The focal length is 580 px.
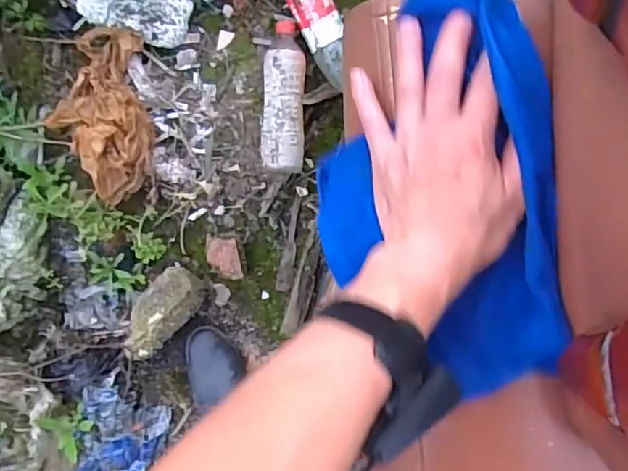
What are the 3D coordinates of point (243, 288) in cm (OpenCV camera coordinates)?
(-12.4, 9.2, 101.6)

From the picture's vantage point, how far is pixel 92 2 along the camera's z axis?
0.860m

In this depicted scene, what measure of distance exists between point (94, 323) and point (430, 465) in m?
0.736

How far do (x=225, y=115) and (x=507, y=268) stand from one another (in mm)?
677

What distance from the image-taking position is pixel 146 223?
97.0 cm

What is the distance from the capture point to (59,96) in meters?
0.938

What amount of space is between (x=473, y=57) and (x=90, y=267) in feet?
2.500

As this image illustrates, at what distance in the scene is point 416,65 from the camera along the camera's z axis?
15.38 inches

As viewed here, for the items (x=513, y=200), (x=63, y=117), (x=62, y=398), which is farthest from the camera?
(x=62, y=398)

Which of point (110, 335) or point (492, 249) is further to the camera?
point (110, 335)

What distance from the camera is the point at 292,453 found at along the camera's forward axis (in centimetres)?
27.2

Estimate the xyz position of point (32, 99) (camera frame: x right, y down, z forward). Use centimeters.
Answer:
(-45.3, -21.9, 93.3)

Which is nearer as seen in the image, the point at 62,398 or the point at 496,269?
the point at 496,269

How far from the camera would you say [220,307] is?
1022 mm

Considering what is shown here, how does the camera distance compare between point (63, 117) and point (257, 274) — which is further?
point (257, 274)

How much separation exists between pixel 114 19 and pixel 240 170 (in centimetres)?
29.5

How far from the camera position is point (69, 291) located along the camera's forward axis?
0.996m

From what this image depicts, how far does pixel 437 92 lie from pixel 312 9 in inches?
22.33

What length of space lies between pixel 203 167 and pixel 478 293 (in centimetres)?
64.2

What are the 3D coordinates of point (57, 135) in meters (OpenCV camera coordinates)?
(-0.412, -0.161, 0.931)

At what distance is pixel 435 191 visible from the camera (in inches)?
14.54

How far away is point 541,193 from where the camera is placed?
36.5 centimetres

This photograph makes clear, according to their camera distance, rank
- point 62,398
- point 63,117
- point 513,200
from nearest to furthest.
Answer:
point 513,200 < point 63,117 < point 62,398
